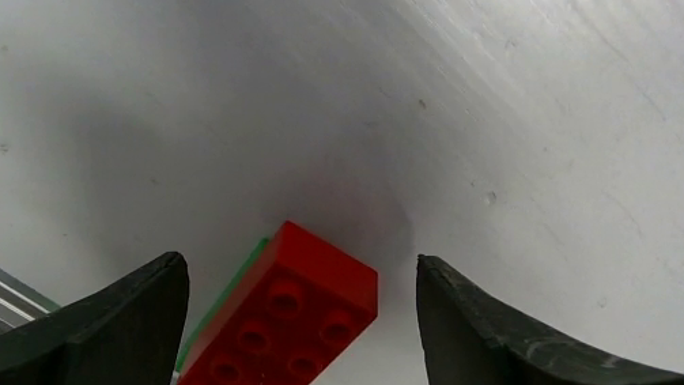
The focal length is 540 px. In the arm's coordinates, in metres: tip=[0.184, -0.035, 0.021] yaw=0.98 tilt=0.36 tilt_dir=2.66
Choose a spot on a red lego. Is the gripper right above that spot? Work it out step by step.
Red lego: at (303, 302)
Spot straight below the gripper: (299, 266)
Offset right in the picture ≈ 0.002 m
Offset up in the picture ≈ -0.005 m
Picture right, in the arm's axes = (cos(yaw), sin(yaw)) = (cos(0.98), sin(0.98)) = (0.557, 0.830)
Picture up, in the arm's axes = (-sin(yaw), cos(yaw)) = (-0.830, 0.557)
Move = offset right · picture right + offset up · picture up = 0.002 · (0.557, 0.830) + (-0.005) · (-0.830, 0.557) = (0.005, -0.001) m
Target = tip + move = (0.184, -0.035) + (0.005, -0.001) = (0.189, -0.036) m
Distance to move = √(0.005² + (-0.001)²) = 0.005 m
Lined up (within 0.02 m)? 0.005 < 0.02, so yes
